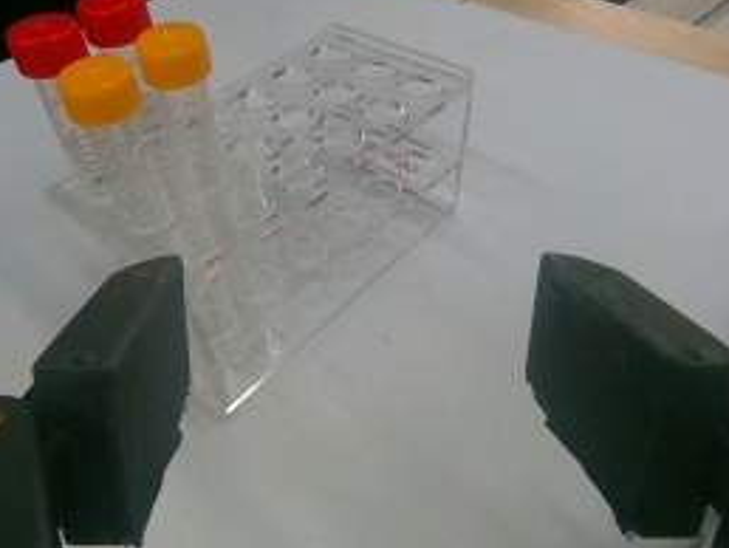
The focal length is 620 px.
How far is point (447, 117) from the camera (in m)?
0.355
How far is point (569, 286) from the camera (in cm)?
9.0
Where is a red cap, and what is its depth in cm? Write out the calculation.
Position in the image: (43, 38)
Endpoints: (16, 58), (77, 28)
Size in the image = sqrt((77 - 16)^2 + (58 - 28)^2) = 68 px
Physical size: about 1.9 cm
Depth = focal length * physical size / size in the image = 620 * 1.9 / 68 = 17.3 cm
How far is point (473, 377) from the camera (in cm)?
23.7
